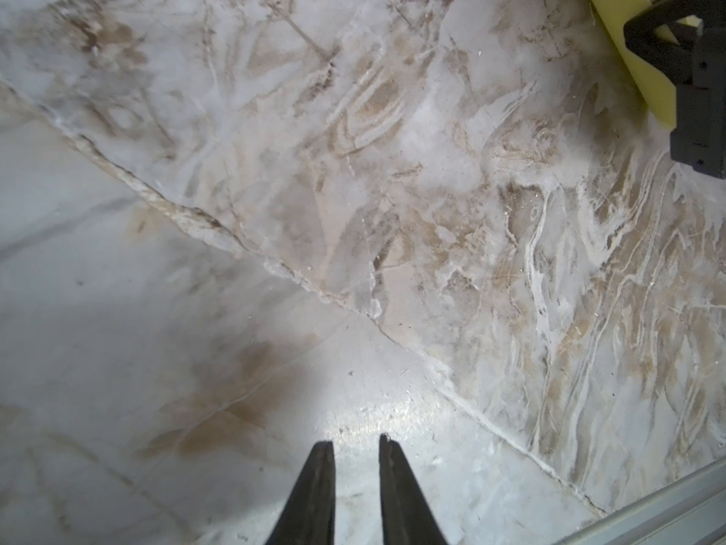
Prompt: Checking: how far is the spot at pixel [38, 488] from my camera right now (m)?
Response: roughly 0.099 metres

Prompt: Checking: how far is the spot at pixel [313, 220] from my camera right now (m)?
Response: roughly 0.137 metres

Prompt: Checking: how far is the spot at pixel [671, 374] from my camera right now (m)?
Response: roughly 0.217 metres

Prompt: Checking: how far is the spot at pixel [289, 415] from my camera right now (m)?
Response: roughly 0.127 metres

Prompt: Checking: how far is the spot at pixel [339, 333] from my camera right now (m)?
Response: roughly 0.137 metres

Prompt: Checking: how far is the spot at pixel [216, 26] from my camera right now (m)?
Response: roughly 0.130 metres

